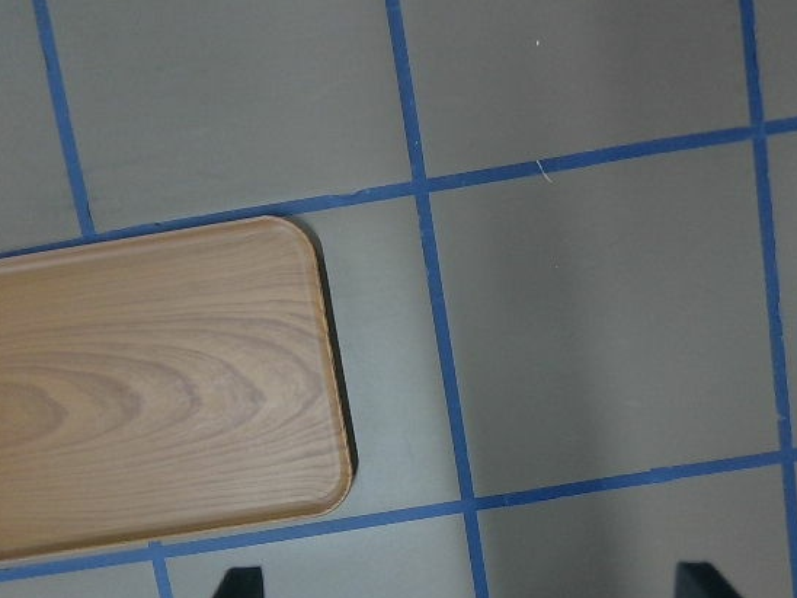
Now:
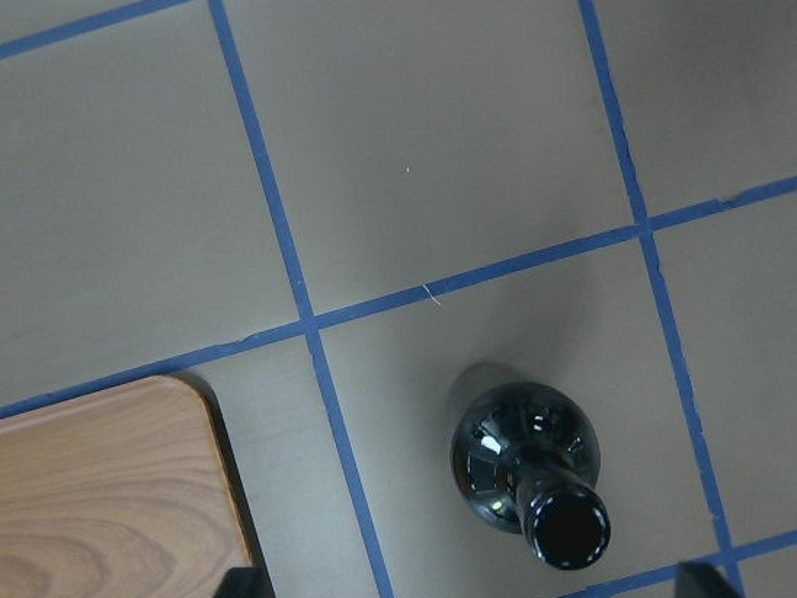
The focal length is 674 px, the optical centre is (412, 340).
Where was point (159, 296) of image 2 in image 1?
[277, 138]
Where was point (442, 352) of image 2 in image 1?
[546, 229]
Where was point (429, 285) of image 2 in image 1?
[543, 162]
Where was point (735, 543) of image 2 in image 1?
[795, 444]
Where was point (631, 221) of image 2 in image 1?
[747, 123]
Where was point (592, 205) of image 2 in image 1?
[712, 102]
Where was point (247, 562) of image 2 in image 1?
[335, 406]
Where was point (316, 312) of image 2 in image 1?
[429, 174]
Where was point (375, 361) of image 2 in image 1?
[480, 229]
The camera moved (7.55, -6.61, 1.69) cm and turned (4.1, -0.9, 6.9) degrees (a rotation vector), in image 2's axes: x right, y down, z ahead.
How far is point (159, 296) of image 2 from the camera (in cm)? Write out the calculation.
Same point in image 1: (277, 138)
Lens distortion: small
Without the rotation = (277, 138) rotated by (-4.1, 0.9, -6.9) degrees = (270, 207)
Disparity in x = 270 - 159 = 111 px
Pixels from centre = 270 - 412 = -142 px
Depth = (focal length * move right - pixels from centre * move ahead) / disparity = (674 * 7.55 - (-142) * 1.69) / 111 = (5088.7 - (-239.98)) / 111 = 5328.68 / 111 = 48.0 cm
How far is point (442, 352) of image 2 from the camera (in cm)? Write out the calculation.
Same point in image 1: (546, 229)
Lens distortion: small
Without the rotation = (546, 229) rotated by (-4.1, 0.9, -6.9) degrees = (544, 262)
Disparity in x = 544 - 442 = 102 px
Pixels from centre = 544 - 412 = 132 px
Depth = (focal length * move right - pixels from centre * move ahead) / disparity = (674 * 7.55 - 132 * 1.69) / 102 = (5088.7 - 223.08) / 102 = 4865.62 / 102 = 47.7 cm
